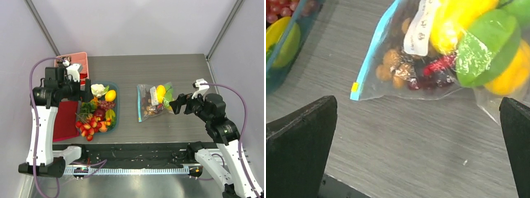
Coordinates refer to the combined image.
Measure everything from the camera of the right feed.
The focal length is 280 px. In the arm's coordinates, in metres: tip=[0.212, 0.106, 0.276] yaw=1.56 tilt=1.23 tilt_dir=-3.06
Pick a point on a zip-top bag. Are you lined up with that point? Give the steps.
Zip-top bag: pixel (457, 33)
Spot straight below the gripper: (467, 144)
Offset right in the picture: about 0.006 m (as if seen from straight overhead; perspective puts the point's pixel left of the landing spot)
Offset up in the picture: about 0.112 m
Picture right, in the arm's axes = (cos(yaw), sin(yaw)) = (cos(1.56), sin(1.56)) = (0.011, 1.000)
Picture up, in the arm's axes = (-sin(yaw), cos(yaw)) = (-1.000, 0.011)
Move = offset right * picture right + offset up * picture up = 0.006 * (0.011, 1.000) + 0.112 * (-1.000, 0.011) = (-0.112, 0.007) m
Goal = tip + move = (0.212, 0.106) + (-0.112, 0.007) = (0.100, 0.113) m
Distance to move = sqrt((-0.112)^2 + 0.007^2) = 0.112 m
Lined up (within 0.02 m)? 0.112 >= 0.02, so no
